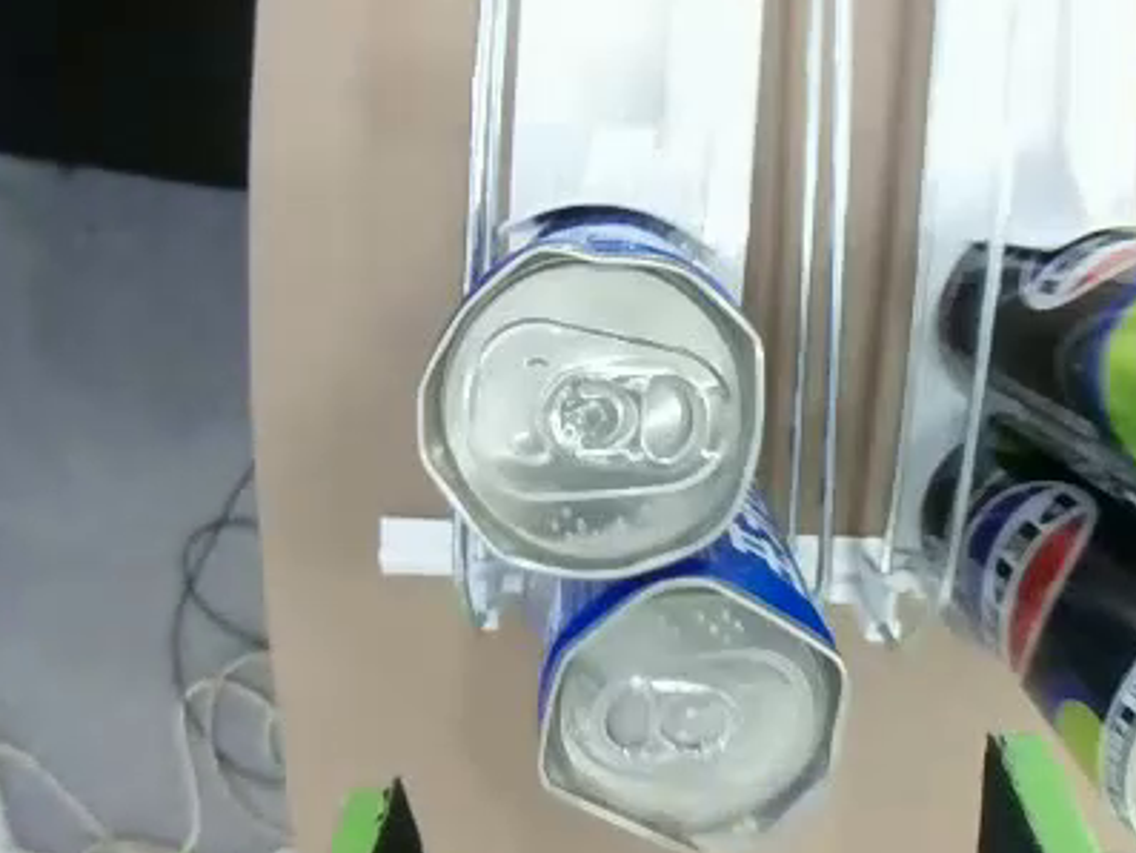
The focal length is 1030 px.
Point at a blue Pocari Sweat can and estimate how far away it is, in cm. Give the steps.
Position in the image: (693, 688)
Opposite edges: (543, 751), (830, 637)
Apparent size = √((830 - 543)² + (751 - 637)²) = 309 px
Physical size ≈ 5.0 cm
Depth = focal length · physical size / apparent size = 1030 · 5.0 / 309 = 16.7 cm
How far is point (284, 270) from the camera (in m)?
0.276
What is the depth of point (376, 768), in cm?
32.4
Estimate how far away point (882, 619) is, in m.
0.313
